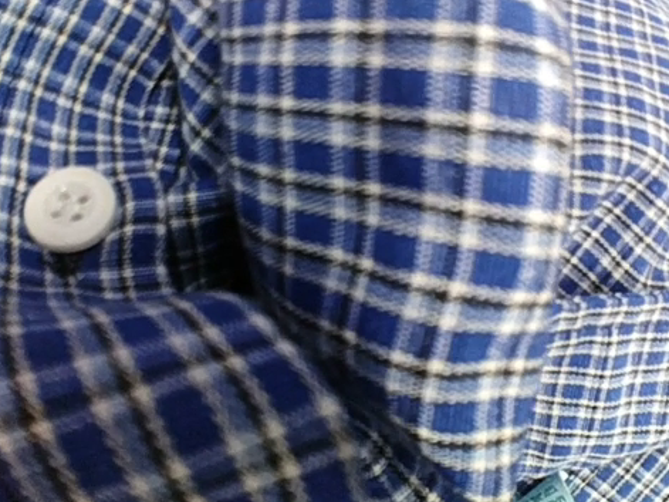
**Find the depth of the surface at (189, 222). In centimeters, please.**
I'd say 6.4cm.

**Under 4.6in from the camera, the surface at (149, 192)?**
yes

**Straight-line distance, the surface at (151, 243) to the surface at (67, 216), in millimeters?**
I get 12mm.

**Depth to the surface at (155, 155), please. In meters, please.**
I'd estimate 0.072m.

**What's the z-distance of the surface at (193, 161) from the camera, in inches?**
Depth: 2.7in.

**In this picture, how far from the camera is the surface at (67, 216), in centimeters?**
It's about 5.7cm away.

